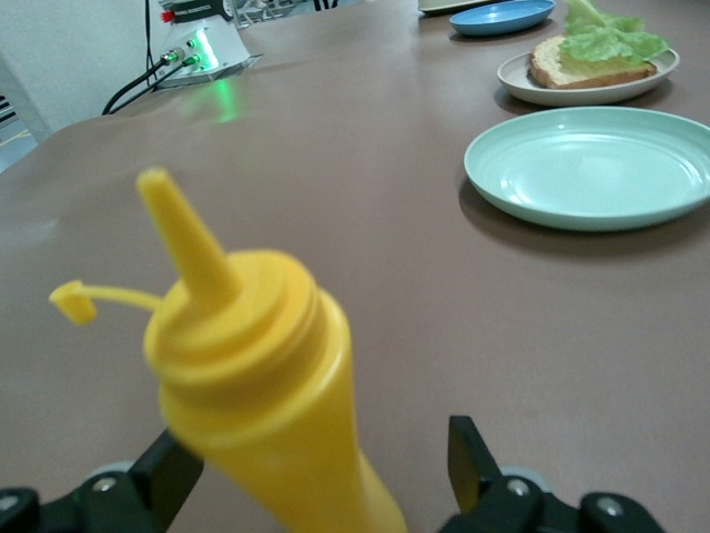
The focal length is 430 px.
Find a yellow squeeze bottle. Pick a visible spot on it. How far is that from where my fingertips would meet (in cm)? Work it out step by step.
Where the fingertips would meet: at (329, 424), depth ≈ 16.4 cm
Yellow squeeze bottle: at (247, 343), depth ≈ 7.7 cm
Ahead = object depth - fingertip depth = 7.7 - 16.4 = -8.7 cm
Right of the fingertips ≈ -0.9 cm
Down from the fingertips ≈ -4.6 cm
Straight-line distance = √(ahead² + right² + down²) = √((-8.7)² + (-0.9)² + (-4.6)²) = 9.9 cm
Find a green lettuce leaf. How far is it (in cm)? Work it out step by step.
Location: (600, 36)
Edge pixels: (565, 28), (663, 38)
Size in the image = √((663 - 565)² + (38 - 28)²) = 99 px
Real size ≈ 12.1 cm
Depth = focal length × real size / size in the image = 430 × 12.1 / 99 = 52.6 cm
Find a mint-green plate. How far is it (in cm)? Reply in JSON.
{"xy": [582, 169], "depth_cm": 37.2}
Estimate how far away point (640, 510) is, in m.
0.10
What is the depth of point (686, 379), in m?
0.21
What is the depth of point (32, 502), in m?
0.10
